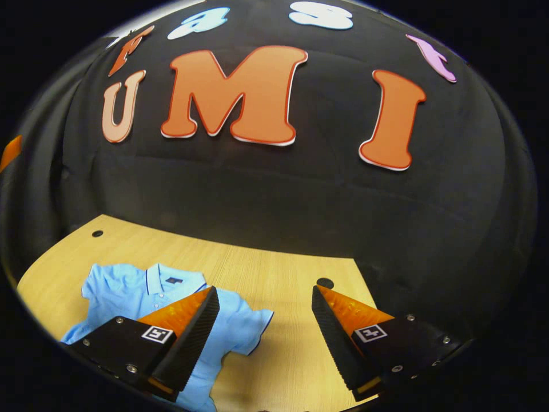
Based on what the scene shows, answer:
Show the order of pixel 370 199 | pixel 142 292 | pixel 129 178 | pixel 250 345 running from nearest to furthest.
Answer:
pixel 250 345, pixel 142 292, pixel 370 199, pixel 129 178

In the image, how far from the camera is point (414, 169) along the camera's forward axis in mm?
350

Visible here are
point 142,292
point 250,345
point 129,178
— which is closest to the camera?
point 250,345

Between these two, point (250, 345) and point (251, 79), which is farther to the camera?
point (251, 79)

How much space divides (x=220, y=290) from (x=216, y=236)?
22.9 cm

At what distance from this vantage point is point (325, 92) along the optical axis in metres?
0.309

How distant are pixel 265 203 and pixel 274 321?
0.322m

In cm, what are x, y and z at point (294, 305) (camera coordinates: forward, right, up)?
(35.6, 5.0, -25.3)

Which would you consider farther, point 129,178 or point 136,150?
point 129,178

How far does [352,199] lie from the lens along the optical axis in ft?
1.403

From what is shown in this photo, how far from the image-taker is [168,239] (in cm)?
53.5

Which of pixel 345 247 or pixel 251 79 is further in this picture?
pixel 345 247

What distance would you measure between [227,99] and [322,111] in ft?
0.691

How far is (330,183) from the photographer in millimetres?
414

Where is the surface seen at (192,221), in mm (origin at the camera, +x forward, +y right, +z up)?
(532, -257, -55)

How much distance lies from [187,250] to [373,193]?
21.86 inches

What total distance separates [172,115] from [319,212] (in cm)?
48.0

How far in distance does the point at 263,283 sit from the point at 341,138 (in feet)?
1.398

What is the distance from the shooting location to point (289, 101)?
1.081ft

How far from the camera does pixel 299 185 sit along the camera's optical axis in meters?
0.428

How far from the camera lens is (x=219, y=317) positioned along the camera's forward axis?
284 mm

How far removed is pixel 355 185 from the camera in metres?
0.406

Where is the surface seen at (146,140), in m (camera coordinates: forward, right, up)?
(0.403, -0.368, 0.221)
